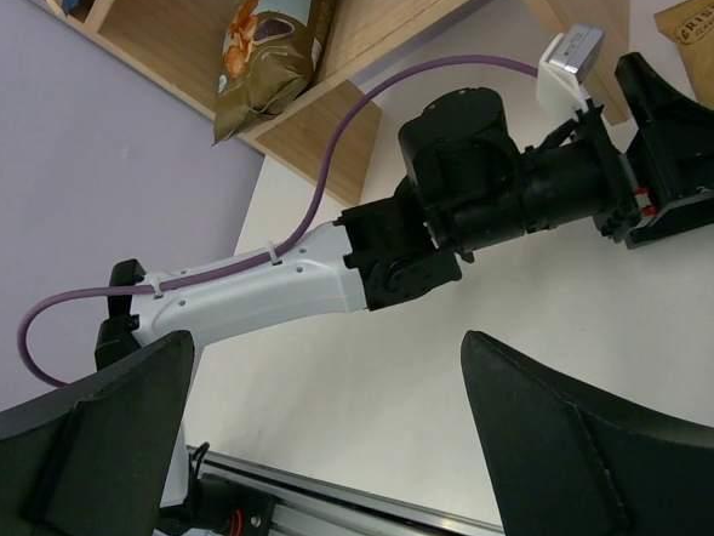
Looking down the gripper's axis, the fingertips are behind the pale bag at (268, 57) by 41.0 centimetres.
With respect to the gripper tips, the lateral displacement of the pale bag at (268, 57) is 6.1 centimetres left.
